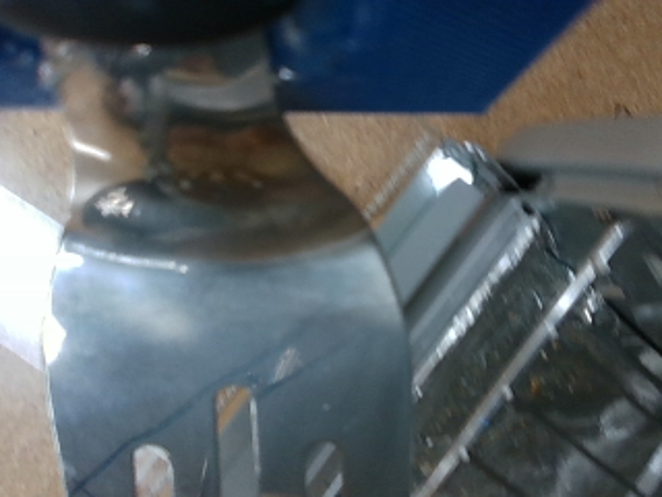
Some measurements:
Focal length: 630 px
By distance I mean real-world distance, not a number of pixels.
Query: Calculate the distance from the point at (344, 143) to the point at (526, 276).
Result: About 9.7 cm.
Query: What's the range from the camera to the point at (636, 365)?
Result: About 24.0 cm.
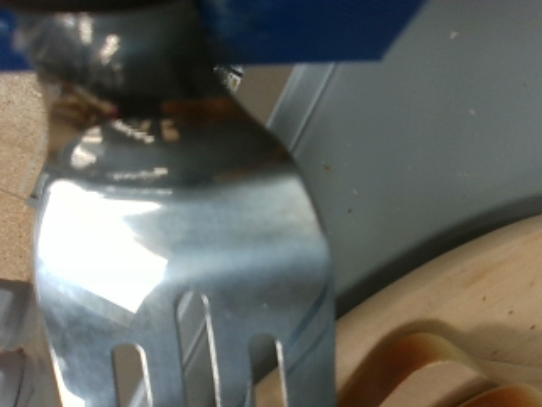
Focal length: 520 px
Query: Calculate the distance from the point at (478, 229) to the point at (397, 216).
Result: About 2.7 cm.
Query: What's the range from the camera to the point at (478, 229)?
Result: About 15.4 cm.
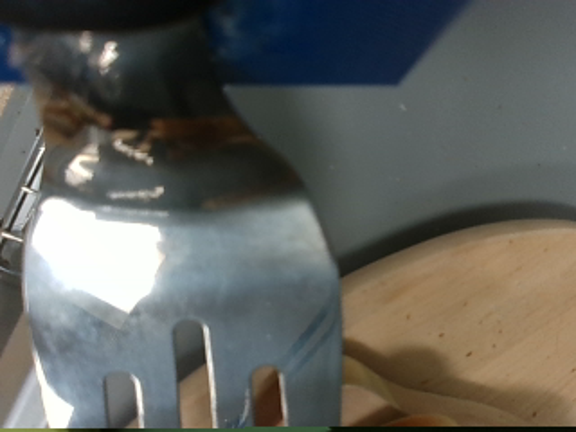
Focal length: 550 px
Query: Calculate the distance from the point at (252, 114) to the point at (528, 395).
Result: About 10.2 cm.
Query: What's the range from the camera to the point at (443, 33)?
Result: About 13.2 cm.
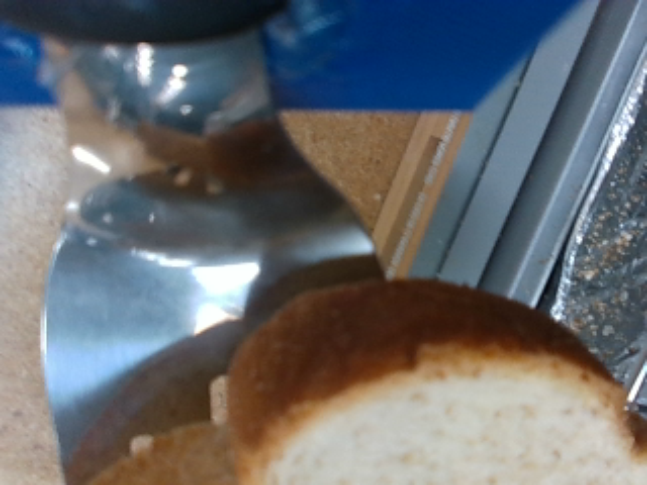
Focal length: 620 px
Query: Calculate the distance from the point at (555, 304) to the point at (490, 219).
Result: About 3.2 cm.
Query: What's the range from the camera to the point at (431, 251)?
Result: About 19.5 cm.
